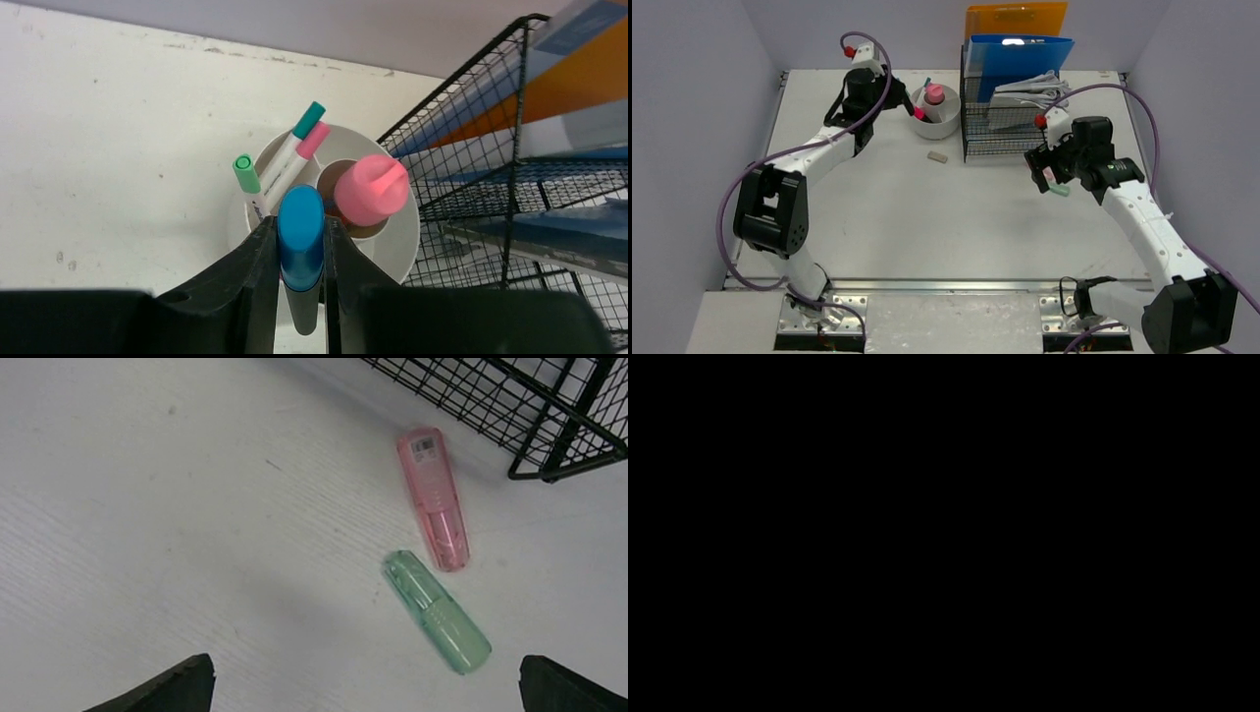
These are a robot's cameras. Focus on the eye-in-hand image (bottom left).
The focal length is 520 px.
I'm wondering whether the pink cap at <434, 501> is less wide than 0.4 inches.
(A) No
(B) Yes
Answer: A
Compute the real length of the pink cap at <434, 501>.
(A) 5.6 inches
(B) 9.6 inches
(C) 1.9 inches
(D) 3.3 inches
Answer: D
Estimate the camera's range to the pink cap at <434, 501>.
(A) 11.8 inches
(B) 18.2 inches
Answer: A
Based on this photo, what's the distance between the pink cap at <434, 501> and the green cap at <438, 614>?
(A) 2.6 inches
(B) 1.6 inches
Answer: A
